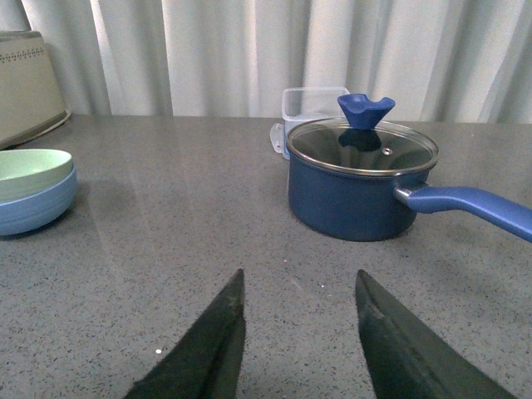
* **the pot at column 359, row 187 depth along approach from the gripper tips:** 21.5cm
* **distance from fingertips to the blue bowl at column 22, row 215:** 36.5cm
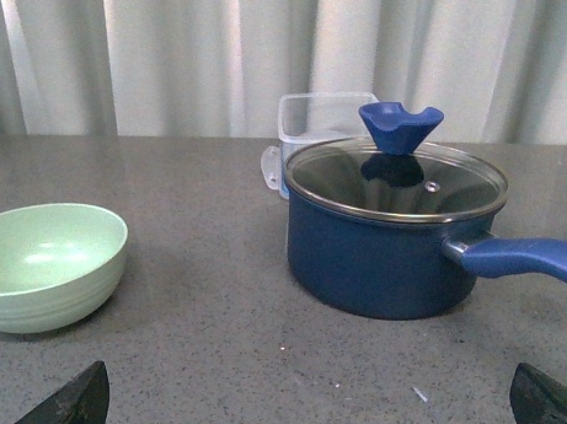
* **the pot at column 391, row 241 depth along approach from the gripper tips:** 21.7cm
* **distance from fingertips to the green bowl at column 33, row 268:** 36.5cm
